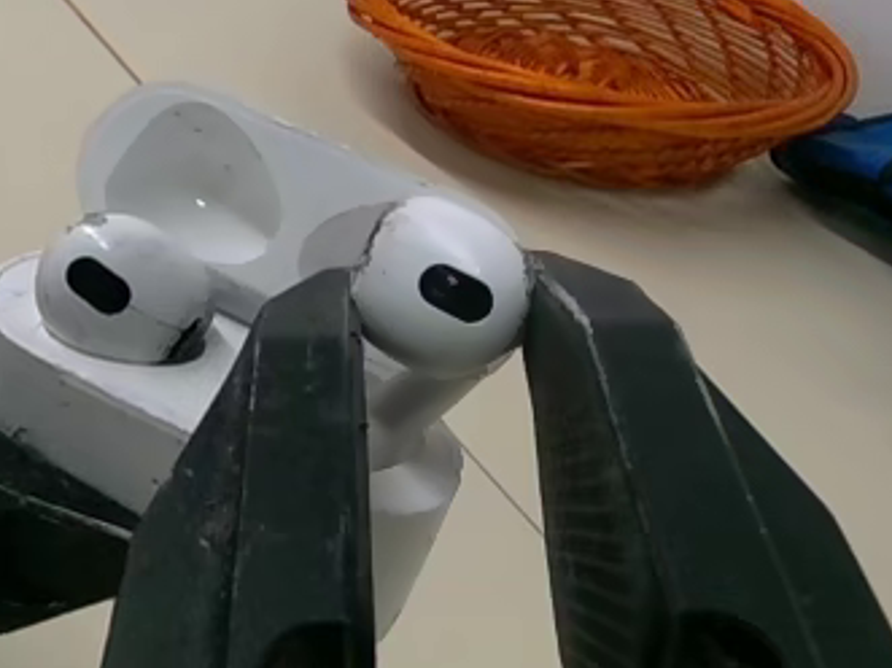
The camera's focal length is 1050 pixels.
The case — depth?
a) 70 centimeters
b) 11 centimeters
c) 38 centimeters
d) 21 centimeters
b

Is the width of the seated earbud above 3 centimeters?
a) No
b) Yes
a

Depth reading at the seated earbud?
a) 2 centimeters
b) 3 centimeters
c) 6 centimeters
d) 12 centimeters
d

